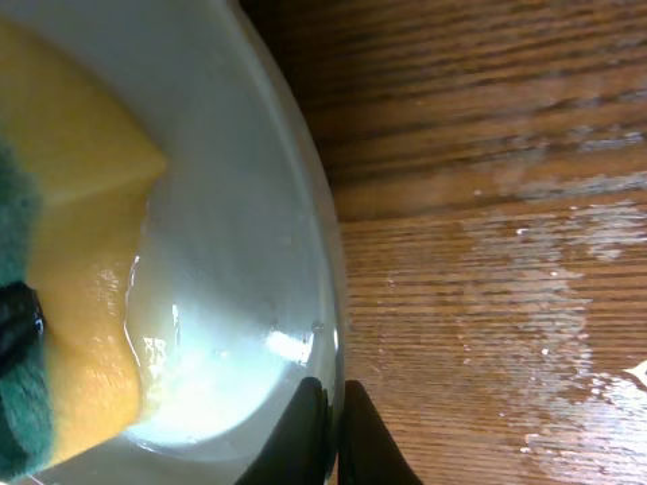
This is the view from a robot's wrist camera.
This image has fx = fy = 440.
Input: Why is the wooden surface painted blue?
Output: It isn't blue; it's brown.
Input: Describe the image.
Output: A close-up view shows a yellow and green sponge in a shiny white bowl or dish on a worn brown wooden surface, with dark gripper tips at the bottom edge.
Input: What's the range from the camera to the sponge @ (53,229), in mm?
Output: 107
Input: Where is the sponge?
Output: In the white bowl or dish
